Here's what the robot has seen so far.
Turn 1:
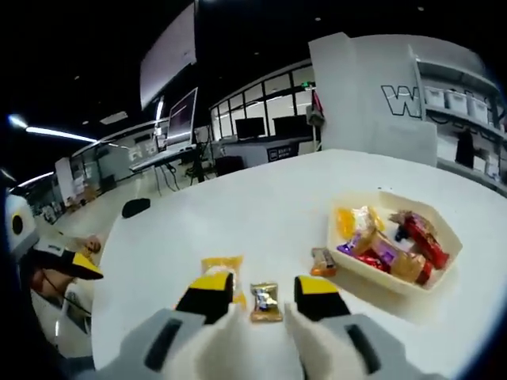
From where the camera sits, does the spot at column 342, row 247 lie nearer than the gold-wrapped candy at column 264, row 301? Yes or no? no
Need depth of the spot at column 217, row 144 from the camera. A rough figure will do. About 4717mm.
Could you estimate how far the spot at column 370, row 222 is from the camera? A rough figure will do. The depth is 190mm.
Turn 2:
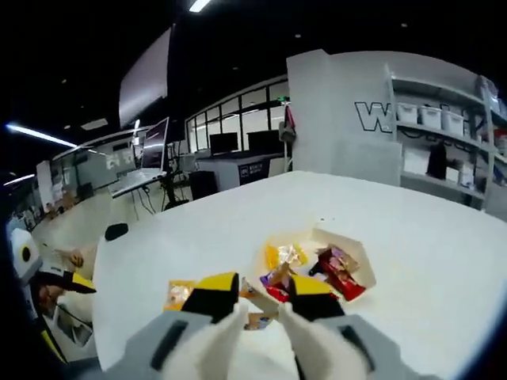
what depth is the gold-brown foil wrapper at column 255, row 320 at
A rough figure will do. Close to 95mm.
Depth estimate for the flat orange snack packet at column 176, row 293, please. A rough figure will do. It's about 202mm away.
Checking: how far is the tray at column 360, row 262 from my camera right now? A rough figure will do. Close to 241mm.
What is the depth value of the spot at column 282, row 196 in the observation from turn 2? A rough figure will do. I'd estimate 644mm.
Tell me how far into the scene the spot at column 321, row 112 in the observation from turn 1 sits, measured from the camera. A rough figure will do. 2143mm from the camera.
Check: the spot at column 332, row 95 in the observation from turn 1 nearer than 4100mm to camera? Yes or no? yes
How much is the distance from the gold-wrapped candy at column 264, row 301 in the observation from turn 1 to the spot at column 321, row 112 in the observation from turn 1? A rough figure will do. Looks like 2618mm.
